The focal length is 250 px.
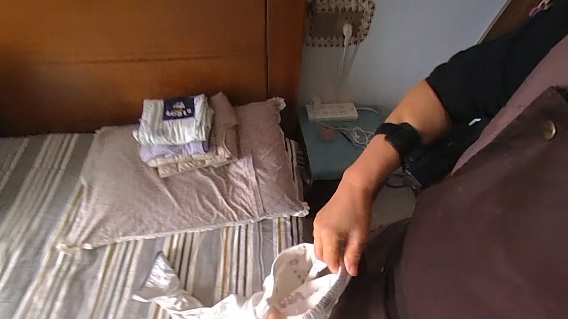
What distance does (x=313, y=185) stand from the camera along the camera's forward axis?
102.0cm

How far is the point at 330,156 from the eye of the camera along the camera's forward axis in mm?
1034

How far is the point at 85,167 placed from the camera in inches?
33.54

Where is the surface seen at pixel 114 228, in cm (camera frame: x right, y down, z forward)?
(-49.8, 20.2, 72.5)

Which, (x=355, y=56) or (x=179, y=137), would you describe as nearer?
(x=179, y=137)

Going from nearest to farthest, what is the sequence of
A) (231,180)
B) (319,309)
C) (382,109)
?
(319,309)
(231,180)
(382,109)

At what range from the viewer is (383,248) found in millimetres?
494

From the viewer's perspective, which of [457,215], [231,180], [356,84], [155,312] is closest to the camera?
[457,215]

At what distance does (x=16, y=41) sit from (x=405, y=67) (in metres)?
1.477

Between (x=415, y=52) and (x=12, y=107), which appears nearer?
(x=12, y=107)

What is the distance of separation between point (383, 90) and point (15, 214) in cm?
152.5

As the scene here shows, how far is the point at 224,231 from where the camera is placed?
2.580 feet

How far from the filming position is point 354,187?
0.332m

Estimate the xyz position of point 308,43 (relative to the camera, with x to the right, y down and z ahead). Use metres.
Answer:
(0.093, -0.437, 0.926)

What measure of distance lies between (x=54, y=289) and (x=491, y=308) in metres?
0.951

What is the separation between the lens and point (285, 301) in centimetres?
36.6

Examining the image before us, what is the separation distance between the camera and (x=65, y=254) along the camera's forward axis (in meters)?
0.712

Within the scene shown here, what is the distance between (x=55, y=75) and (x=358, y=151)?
113.2 centimetres

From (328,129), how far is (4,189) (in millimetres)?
1177

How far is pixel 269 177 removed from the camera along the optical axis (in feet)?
2.693

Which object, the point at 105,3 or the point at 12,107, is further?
the point at 12,107

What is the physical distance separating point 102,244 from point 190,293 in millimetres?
309

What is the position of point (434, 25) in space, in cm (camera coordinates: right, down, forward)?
(68.7, -61.3, 112.4)
